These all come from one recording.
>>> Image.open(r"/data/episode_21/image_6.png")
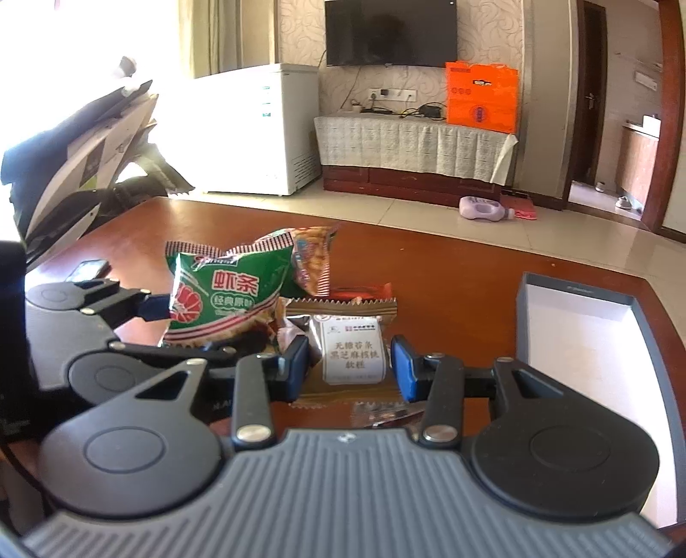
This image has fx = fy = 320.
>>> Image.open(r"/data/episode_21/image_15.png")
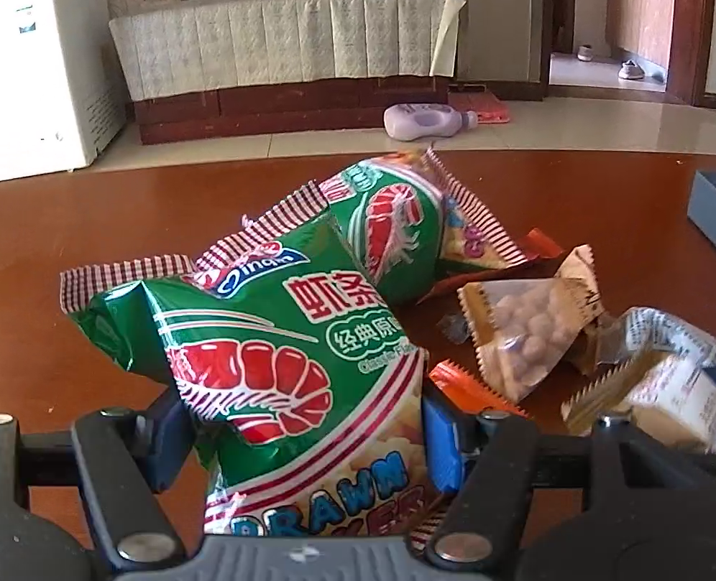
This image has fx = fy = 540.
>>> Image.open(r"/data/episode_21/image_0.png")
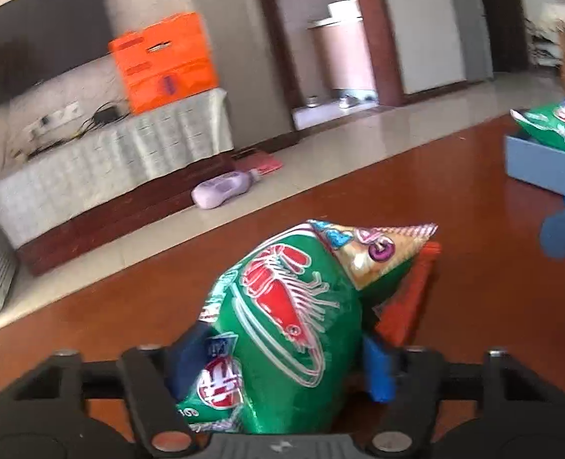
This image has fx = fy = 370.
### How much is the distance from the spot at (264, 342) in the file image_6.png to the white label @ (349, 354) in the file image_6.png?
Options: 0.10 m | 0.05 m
0.10 m

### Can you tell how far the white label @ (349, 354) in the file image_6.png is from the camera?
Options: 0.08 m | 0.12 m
0.12 m

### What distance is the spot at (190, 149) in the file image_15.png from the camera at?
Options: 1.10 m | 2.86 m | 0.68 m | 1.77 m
1.77 m

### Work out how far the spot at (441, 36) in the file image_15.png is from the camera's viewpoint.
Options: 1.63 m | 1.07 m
1.63 m

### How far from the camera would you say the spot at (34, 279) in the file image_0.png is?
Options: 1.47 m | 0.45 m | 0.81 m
1.47 m

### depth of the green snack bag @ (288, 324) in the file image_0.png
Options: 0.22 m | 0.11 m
0.11 m

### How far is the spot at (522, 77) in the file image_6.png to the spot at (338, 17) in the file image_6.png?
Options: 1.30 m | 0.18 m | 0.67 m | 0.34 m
1.30 m

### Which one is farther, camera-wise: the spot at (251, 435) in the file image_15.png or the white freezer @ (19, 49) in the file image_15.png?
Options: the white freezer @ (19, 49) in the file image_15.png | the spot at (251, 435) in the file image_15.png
the white freezer @ (19, 49) in the file image_15.png

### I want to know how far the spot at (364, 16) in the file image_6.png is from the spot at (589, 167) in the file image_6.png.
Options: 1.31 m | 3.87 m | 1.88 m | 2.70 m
2.70 m

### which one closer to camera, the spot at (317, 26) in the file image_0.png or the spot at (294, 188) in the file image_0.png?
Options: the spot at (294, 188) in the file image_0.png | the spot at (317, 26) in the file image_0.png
the spot at (294, 188) in the file image_0.png

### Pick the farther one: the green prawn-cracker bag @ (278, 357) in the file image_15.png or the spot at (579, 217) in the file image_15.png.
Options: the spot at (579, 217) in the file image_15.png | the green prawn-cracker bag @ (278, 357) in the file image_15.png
the spot at (579, 217) in the file image_15.png

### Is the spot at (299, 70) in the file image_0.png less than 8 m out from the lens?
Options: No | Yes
Yes

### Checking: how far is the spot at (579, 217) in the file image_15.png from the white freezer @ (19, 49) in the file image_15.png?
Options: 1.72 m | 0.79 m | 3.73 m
1.72 m

